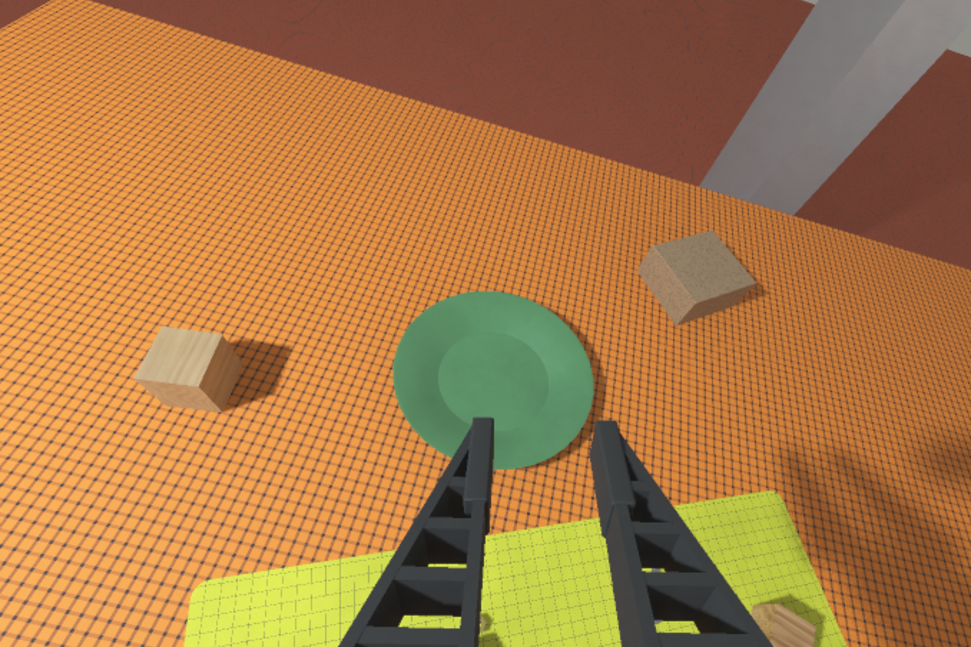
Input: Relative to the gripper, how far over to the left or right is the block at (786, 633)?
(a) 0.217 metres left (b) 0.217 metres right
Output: (b) 0.217 metres right
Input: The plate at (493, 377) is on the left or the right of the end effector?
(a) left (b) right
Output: (a) left
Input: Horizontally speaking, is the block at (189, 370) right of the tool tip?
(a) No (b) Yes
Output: (a) No
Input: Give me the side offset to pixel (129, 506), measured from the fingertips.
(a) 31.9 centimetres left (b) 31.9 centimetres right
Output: (a) 31.9 centimetres left
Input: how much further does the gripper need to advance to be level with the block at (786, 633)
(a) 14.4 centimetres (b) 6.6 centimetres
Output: (b) 6.6 centimetres
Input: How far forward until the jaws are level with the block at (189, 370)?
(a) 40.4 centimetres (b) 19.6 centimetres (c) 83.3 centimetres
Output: (b) 19.6 centimetres
